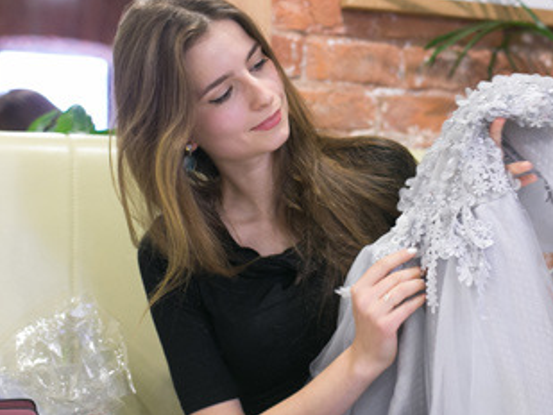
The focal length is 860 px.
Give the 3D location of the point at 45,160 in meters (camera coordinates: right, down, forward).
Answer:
(-0.41, -0.08, 1.53)

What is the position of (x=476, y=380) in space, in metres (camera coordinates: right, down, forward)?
(0.23, 0.19, 0.97)

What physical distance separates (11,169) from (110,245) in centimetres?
22

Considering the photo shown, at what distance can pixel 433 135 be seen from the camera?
199cm

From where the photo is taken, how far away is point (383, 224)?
1.41 metres

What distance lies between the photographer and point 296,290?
136 cm

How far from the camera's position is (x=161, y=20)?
1.35 meters

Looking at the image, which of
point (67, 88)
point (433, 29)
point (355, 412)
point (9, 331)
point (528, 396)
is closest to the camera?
point (528, 396)

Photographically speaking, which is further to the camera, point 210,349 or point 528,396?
point 210,349

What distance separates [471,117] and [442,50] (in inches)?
40.9

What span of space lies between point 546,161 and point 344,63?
962 millimetres

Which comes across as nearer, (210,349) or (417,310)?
(417,310)

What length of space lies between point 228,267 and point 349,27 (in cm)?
78

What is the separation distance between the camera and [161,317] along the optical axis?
136cm

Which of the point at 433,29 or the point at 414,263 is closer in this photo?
the point at 414,263

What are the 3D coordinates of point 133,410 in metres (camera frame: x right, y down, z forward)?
(-0.25, 0.36, 1.54)

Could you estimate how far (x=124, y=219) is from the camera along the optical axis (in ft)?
5.19

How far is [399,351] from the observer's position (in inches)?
43.1

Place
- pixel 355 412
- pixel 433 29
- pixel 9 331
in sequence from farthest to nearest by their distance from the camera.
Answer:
pixel 433 29, pixel 9 331, pixel 355 412

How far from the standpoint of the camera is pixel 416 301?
1.04m

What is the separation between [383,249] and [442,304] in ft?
0.35

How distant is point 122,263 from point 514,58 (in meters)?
1.07

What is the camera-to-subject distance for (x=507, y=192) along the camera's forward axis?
998mm
